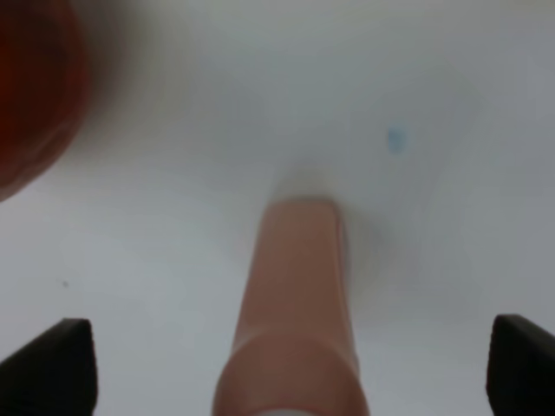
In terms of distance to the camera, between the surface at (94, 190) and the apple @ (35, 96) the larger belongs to the surface at (94, 190).
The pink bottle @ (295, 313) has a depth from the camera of 127mm.
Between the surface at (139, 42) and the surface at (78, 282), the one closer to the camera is the surface at (139, 42).
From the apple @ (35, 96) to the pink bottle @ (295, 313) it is 81mm.
